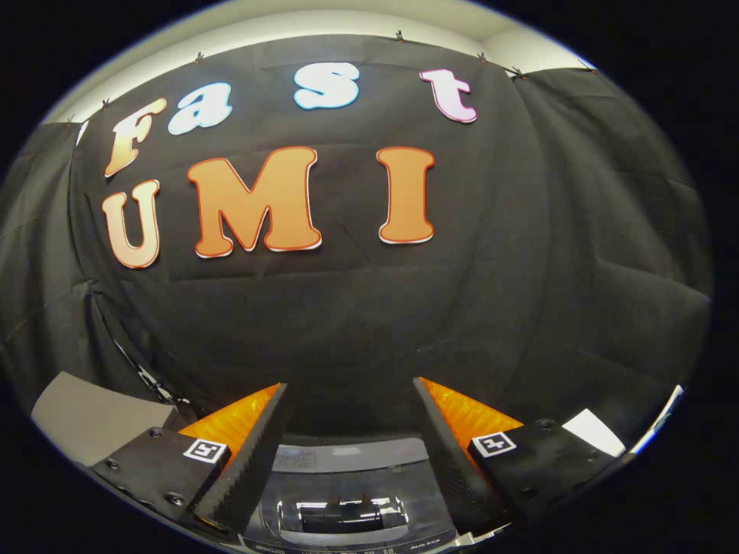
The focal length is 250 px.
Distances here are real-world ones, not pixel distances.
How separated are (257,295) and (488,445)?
0.717 meters

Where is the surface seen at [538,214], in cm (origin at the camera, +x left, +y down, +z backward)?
(-61.2, -26.3, -73.3)

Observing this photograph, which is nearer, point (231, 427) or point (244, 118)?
point (231, 427)

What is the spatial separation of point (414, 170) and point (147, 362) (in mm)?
1405

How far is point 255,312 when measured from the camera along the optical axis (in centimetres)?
69.3

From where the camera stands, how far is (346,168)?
0.636m

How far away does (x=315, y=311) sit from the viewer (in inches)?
28.22

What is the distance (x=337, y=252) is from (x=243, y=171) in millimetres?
384

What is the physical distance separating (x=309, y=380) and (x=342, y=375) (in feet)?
0.392

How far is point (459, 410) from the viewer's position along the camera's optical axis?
10.3 cm

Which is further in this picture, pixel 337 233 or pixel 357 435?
pixel 357 435

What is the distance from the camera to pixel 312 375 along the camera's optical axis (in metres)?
0.787

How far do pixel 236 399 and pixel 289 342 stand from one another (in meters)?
0.466

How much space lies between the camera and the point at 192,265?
0.624 metres

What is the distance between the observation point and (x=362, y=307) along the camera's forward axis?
2.414 ft

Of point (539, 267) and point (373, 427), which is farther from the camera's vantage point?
point (373, 427)

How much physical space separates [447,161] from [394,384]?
885 millimetres

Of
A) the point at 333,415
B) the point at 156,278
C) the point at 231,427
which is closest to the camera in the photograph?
the point at 231,427

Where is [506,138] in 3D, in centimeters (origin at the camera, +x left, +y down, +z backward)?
(-50.4, -57.1, -66.7)

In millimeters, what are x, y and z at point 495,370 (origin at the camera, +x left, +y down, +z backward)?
(-526, 428, -876)

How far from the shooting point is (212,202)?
58.7cm

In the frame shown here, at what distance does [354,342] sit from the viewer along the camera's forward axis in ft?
2.511

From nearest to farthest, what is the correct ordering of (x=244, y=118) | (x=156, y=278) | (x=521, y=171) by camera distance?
(x=244, y=118) → (x=156, y=278) → (x=521, y=171)
